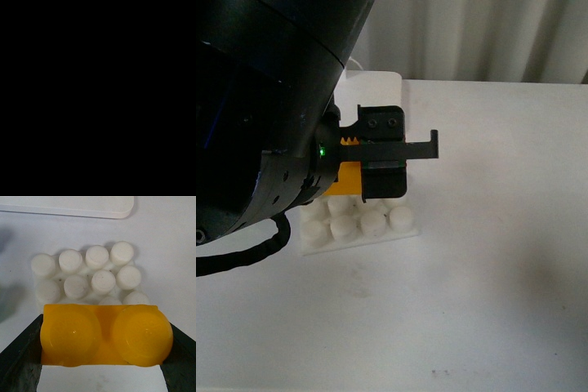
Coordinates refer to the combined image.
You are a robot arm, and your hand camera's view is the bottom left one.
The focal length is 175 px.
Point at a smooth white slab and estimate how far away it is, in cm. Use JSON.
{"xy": [57, 200], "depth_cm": 23.5}
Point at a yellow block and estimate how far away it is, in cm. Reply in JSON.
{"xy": [105, 334], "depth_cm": 8.4}
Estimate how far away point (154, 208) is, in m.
0.272
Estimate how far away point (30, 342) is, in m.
0.074
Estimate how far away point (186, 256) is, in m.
0.249
